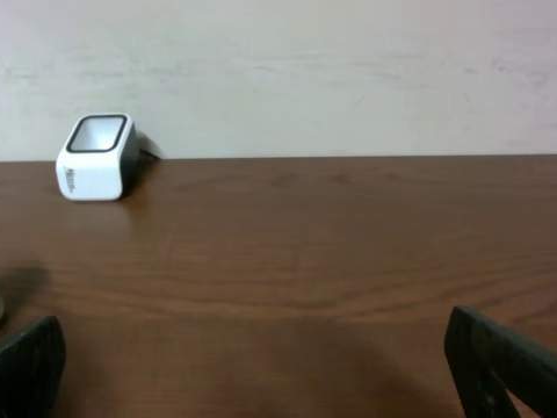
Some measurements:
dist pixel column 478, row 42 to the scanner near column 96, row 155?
Around 0.530 meters.
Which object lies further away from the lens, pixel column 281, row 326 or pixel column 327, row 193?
It's pixel column 327, row 193.
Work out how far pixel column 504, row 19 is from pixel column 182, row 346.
Around 0.557 meters, point to point.
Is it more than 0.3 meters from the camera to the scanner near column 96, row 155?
yes
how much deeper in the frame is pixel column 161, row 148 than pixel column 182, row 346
Pixel column 161, row 148 is farther by 0.313 meters.
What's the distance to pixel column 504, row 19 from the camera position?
Its depth is about 0.510 meters.
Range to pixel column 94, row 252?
Roughly 0.396 meters from the viewpoint.
